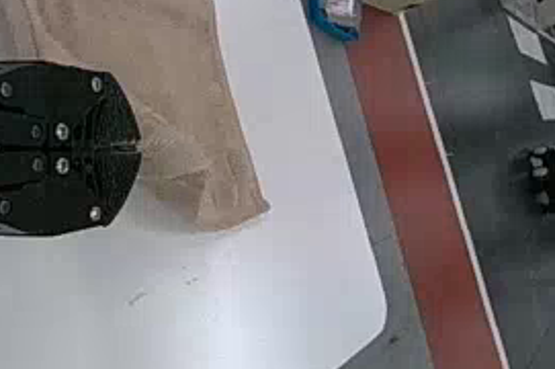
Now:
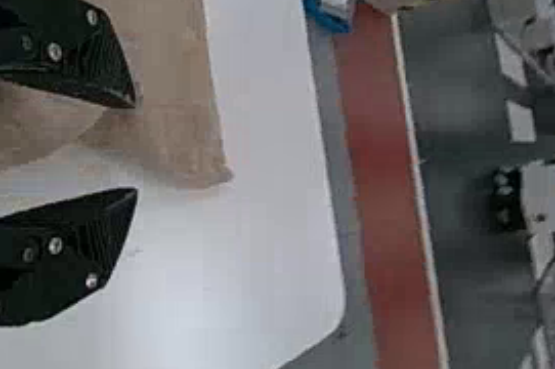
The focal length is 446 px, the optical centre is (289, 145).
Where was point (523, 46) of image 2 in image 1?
[538, 23]
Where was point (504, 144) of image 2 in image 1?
[533, 125]
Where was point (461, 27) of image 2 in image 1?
[471, 15]
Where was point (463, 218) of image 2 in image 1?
[501, 206]
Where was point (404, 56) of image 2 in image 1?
[417, 53]
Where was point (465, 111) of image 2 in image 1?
[488, 98]
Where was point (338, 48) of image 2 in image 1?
[350, 54]
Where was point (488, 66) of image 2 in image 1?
[504, 49]
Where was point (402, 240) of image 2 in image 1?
[441, 237]
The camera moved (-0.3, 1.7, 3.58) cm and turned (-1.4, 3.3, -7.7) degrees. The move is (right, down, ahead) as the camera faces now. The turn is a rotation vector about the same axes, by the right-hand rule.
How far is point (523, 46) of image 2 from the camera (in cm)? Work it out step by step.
Same point in image 1: (538, 23)
Lens distortion: small
With the camera's turn undone = (538, 23) rotated by (1.4, -3.3, 7.7) degrees = (521, 47)
Shift in x = 521 - 523 = -2 px, too small to triangulate
Estimated depth: about 715.0 cm
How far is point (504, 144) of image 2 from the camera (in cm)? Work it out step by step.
Same point in image 1: (533, 125)
Lens distortion: small
With the camera's turn undone = (533, 125) rotated by (1.4, -3.3, 7.7) degrees = (502, 145)
Shift in x = 502 - 504 = -2 px, too small to triangulate
Estimated depth: about 536.9 cm
